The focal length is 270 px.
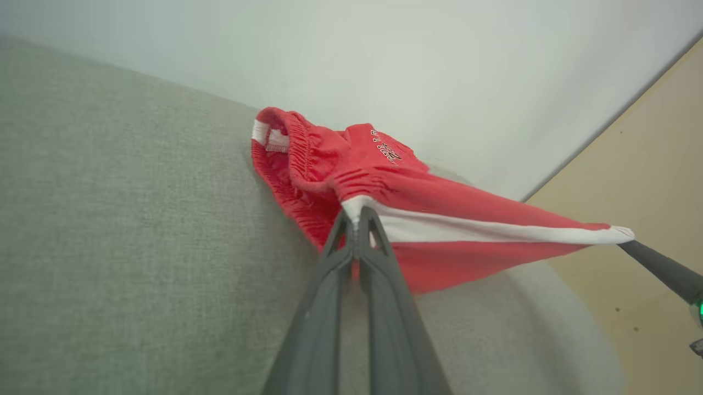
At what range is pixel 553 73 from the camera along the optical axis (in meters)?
0.721

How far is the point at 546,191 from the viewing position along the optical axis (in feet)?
3.716

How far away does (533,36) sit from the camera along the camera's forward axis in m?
0.620

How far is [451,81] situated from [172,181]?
25.18 inches

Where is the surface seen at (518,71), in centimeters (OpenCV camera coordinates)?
(44.1, -36.2, 68.1)

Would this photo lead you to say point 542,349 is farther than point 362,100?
No

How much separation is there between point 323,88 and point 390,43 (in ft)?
0.506

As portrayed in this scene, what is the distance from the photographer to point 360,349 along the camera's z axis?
6.45 inches

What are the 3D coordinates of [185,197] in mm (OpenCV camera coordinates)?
(-107, -7, 170)

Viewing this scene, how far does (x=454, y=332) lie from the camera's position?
22.3 centimetres

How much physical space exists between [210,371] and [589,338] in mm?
545

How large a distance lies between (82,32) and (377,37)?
0.442m

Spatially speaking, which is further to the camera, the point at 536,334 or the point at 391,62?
the point at 391,62

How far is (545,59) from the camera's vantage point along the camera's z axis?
68.8 cm

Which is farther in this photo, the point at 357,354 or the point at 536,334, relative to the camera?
the point at 536,334

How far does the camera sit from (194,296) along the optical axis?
0.433ft

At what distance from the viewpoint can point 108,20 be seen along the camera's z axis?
328 mm
